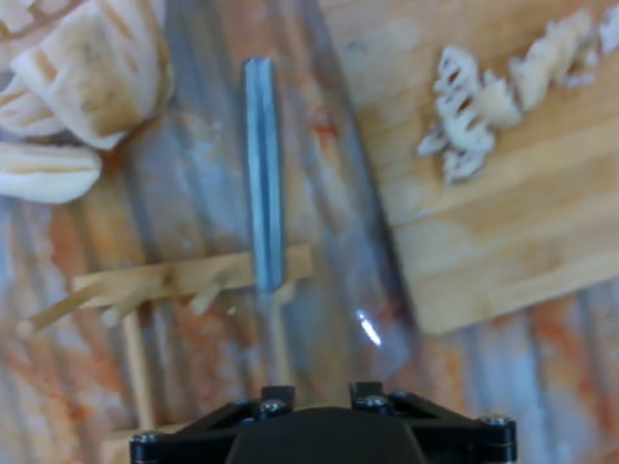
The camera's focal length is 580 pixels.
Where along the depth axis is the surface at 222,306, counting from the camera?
404 millimeters
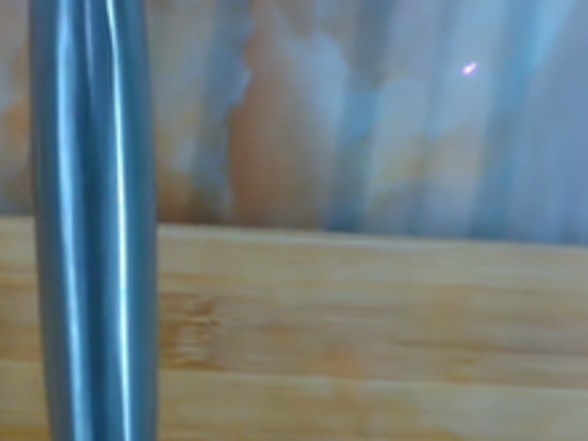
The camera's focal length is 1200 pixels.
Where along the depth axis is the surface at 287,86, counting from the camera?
346 millimeters
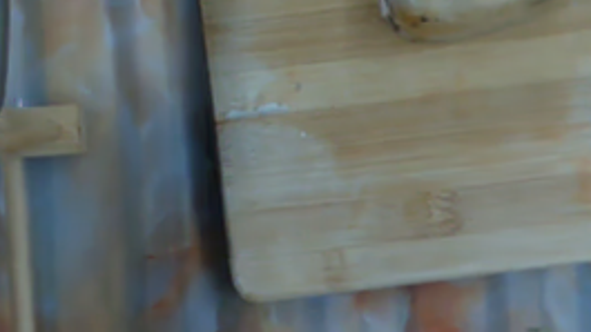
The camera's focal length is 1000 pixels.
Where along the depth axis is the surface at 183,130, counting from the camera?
450 millimeters
